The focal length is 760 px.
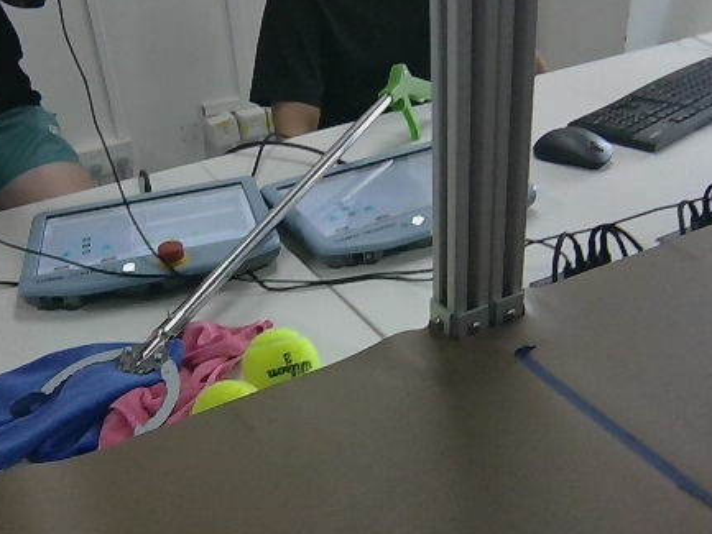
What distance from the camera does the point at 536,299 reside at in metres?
0.62

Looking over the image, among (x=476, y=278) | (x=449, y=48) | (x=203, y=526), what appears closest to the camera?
(x=203, y=526)

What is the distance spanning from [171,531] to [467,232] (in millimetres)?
270

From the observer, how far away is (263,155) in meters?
1.19

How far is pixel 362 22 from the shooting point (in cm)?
139.0

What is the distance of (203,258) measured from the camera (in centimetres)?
85.3

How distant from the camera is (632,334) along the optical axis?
57.3 centimetres

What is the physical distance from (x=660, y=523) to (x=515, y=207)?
0.22 metres

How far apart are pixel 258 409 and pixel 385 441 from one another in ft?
0.30

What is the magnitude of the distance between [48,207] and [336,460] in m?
0.74

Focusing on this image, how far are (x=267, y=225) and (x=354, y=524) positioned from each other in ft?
1.59

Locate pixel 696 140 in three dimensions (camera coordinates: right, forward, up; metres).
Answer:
(0.484, 1.138, 0.181)

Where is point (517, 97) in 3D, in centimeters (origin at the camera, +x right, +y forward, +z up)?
(10.2, 50.1, 10.8)

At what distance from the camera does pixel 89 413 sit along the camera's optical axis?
64.6cm

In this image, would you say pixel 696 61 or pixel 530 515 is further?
pixel 696 61

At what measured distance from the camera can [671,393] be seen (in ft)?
1.70

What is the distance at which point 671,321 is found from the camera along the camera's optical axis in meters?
0.58

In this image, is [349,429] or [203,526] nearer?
[203,526]

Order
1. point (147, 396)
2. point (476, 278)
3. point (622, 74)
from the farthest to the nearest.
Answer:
point (622, 74), point (147, 396), point (476, 278)

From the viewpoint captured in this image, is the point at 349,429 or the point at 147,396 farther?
the point at 147,396

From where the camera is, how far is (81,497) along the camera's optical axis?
1.493 ft

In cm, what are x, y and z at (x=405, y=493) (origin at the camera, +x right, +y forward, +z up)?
(2.9, 45.0, -13.3)

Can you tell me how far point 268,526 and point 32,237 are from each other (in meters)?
0.65
